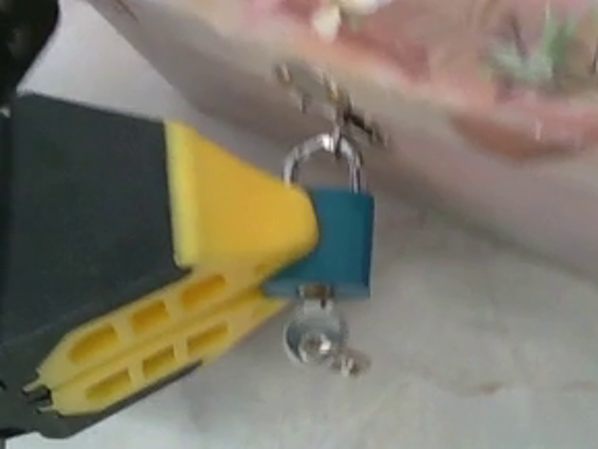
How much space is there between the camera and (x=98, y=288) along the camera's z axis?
0.505 feet

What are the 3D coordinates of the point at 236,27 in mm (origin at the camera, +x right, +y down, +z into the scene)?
(-15, -47, 190)

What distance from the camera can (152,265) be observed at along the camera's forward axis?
0.513 ft

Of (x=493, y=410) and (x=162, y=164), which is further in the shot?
(x=493, y=410)

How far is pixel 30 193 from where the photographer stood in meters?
0.162

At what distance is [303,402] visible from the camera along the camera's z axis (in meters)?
0.237

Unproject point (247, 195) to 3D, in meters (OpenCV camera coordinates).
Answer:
(-0.011, -0.006, 0.173)

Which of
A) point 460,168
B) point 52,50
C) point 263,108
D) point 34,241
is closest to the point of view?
point 34,241

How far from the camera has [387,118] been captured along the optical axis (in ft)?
0.586

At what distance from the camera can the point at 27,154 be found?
166 millimetres

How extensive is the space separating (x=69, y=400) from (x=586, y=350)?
0.125 metres

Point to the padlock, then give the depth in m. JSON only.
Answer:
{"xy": [336, 234], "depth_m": 0.185}

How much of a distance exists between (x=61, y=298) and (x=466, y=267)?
12.1cm

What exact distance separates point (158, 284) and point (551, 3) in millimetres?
93

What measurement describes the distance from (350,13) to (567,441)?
0.115 meters

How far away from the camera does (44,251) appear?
157mm

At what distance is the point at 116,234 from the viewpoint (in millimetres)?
159
